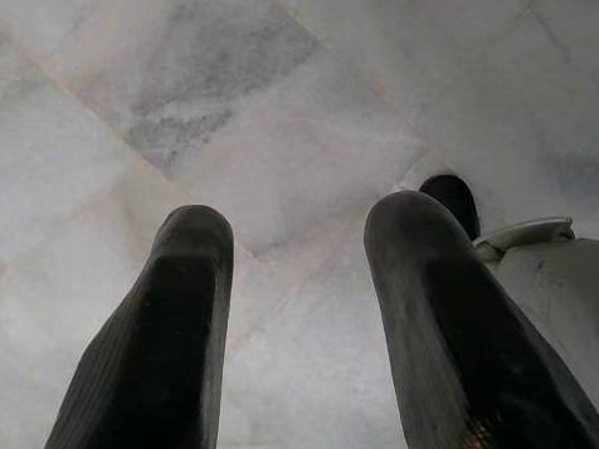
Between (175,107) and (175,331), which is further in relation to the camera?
(175,107)

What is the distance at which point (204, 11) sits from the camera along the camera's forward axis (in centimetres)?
59.2

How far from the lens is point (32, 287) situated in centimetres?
63.8

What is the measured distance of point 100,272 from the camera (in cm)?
63.3

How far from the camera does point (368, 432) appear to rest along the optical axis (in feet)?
2.122

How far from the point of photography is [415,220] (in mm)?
89

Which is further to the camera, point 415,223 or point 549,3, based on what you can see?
point 549,3

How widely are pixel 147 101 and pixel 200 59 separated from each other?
0.082 metres

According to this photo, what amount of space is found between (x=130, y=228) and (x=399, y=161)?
338 mm

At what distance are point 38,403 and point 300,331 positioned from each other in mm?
358

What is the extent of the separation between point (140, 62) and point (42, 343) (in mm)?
382

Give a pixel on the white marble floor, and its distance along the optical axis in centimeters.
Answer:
[174,92], 60.5 centimeters

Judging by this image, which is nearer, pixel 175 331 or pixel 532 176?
pixel 175 331

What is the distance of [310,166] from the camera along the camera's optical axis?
61.1 centimetres

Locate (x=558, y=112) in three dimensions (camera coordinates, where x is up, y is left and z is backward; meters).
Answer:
(0.129, -0.297, -0.600)

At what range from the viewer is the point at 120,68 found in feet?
1.977

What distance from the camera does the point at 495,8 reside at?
0.587 m

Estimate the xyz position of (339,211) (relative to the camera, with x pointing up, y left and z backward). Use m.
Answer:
(0.015, -0.047, -0.617)
